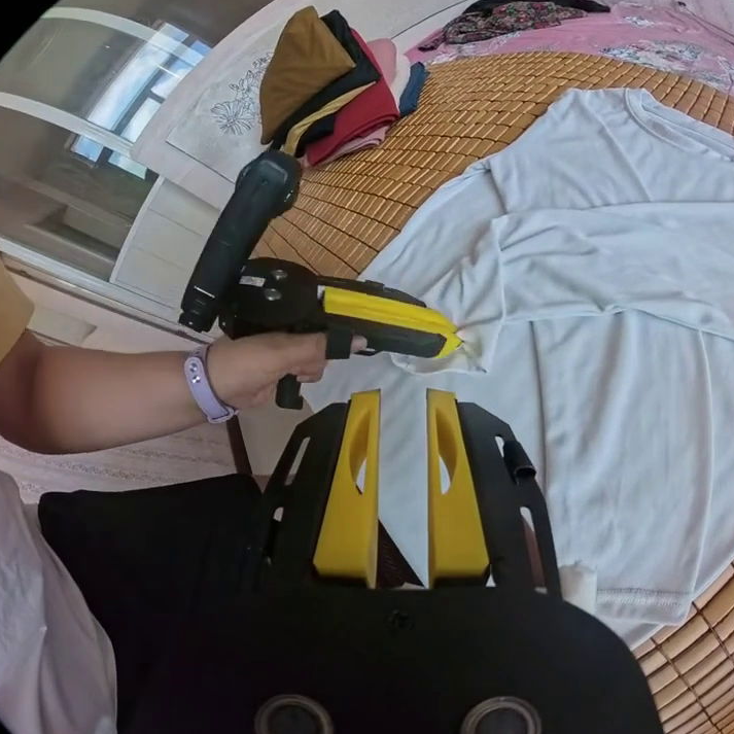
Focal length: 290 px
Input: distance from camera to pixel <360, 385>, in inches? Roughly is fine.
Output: 12 inches
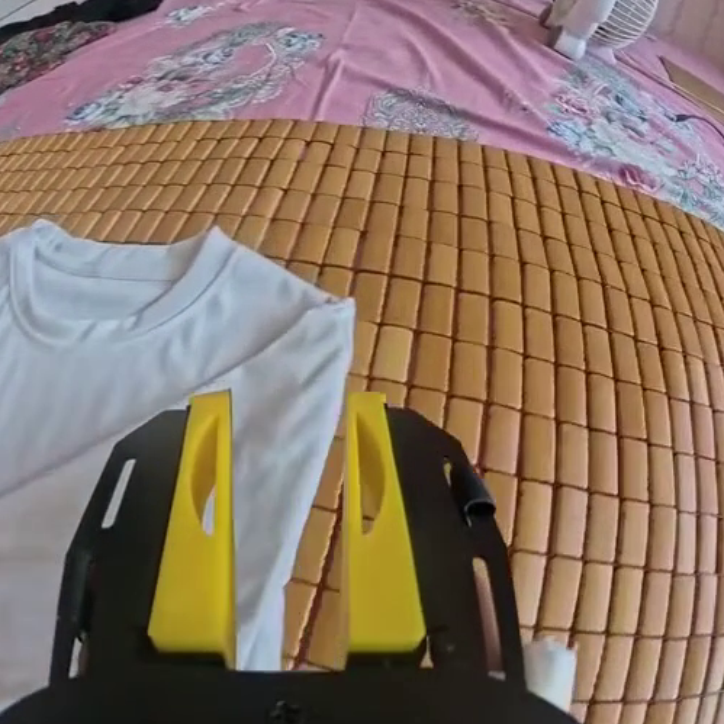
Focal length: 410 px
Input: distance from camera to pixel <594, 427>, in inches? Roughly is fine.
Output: 9 inches
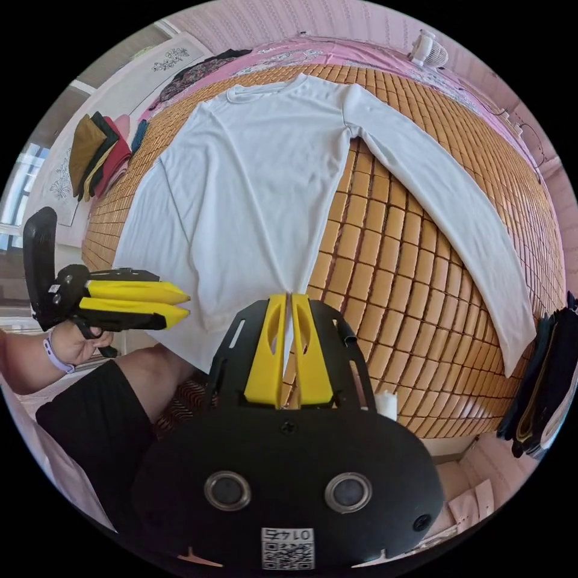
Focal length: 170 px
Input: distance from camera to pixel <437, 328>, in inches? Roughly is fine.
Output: 6 inches
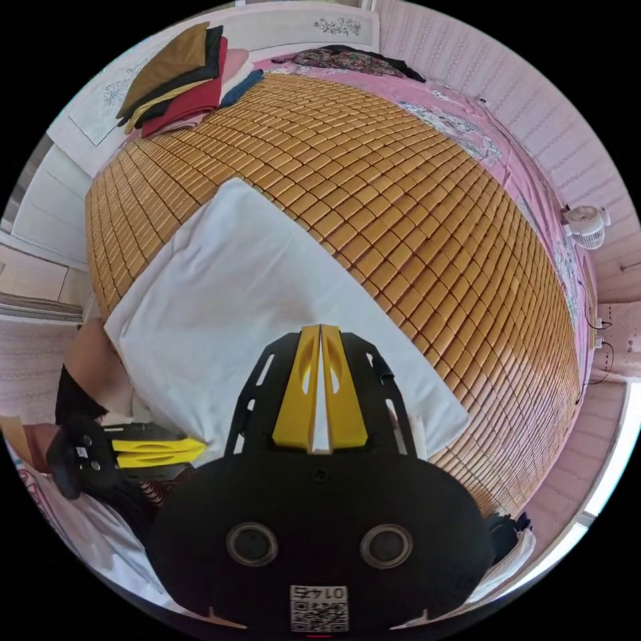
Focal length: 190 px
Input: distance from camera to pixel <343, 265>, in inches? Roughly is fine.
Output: 8 inches
